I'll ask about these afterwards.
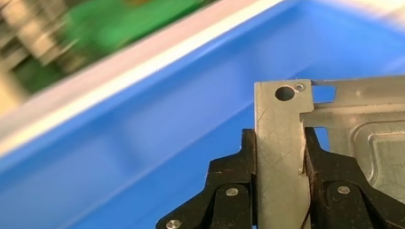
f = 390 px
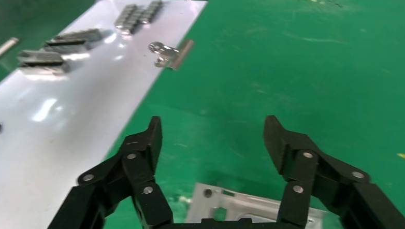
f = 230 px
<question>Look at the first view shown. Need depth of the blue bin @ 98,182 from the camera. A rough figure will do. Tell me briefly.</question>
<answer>It's roughly 0.32 metres from the lens.</answer>
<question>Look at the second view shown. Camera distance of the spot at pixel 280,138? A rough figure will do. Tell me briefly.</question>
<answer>0.13 metres, roughly.</answer>
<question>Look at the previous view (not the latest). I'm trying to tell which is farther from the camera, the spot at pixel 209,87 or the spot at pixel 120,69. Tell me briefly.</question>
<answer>That's the spot at pixel 120,69.</answer>
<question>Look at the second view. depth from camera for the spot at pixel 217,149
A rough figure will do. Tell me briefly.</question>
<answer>The spot at pixel 217,149 sits about 0.27 metres away.</answer>
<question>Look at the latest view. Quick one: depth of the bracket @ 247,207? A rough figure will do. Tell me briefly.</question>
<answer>Approximately 0.23 metres.</answer>
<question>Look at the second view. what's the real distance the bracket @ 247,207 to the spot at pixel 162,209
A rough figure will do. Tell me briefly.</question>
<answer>Roughly 0.16 metres.</answer>
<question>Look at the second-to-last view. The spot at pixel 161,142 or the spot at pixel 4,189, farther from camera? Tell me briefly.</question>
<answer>The spot at pixel 161,142 is the more distant one.</answer>
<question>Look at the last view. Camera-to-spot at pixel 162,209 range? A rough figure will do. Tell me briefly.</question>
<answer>Its depth is about 0.08 metres.</answer>
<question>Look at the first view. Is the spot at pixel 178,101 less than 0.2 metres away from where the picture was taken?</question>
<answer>No</answer>
